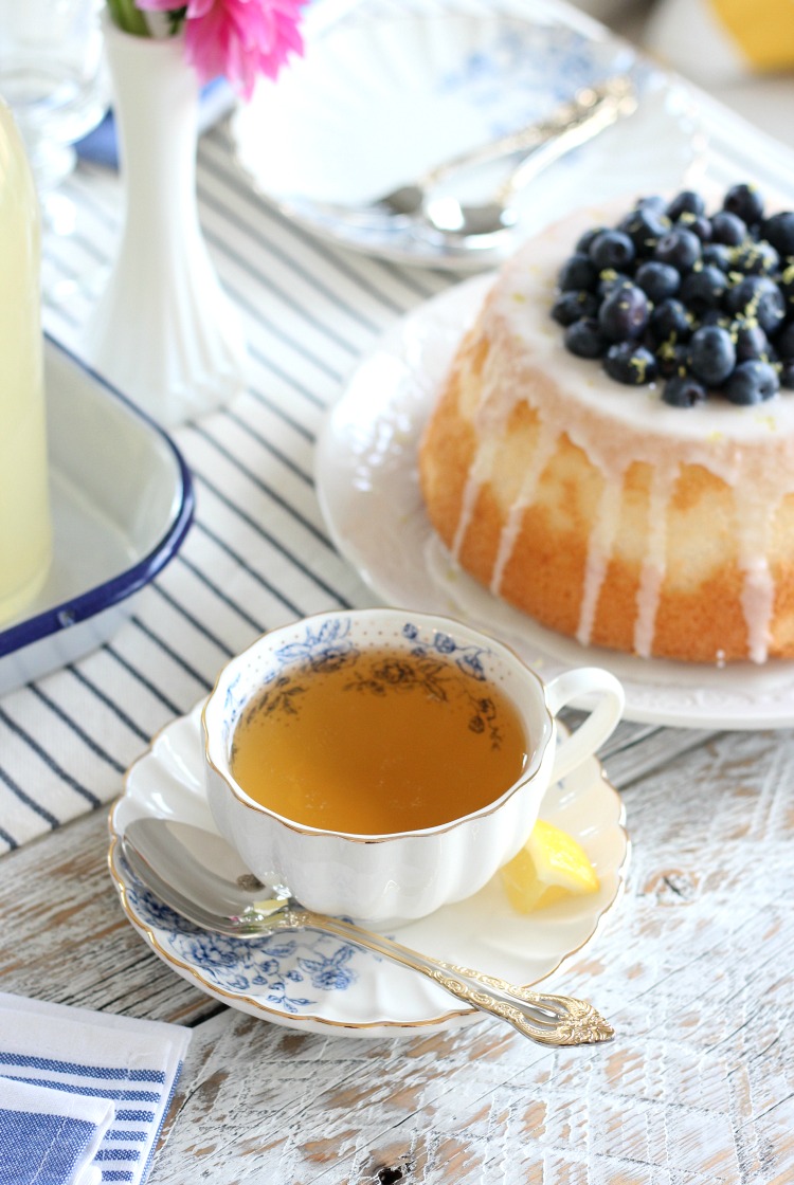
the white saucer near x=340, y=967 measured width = 13.2 cm
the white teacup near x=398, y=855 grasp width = 8.5 cm
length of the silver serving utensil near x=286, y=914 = 14.7 cm
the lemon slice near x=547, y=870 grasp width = 2.5 cm
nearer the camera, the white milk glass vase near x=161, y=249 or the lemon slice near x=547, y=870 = the lemon slice
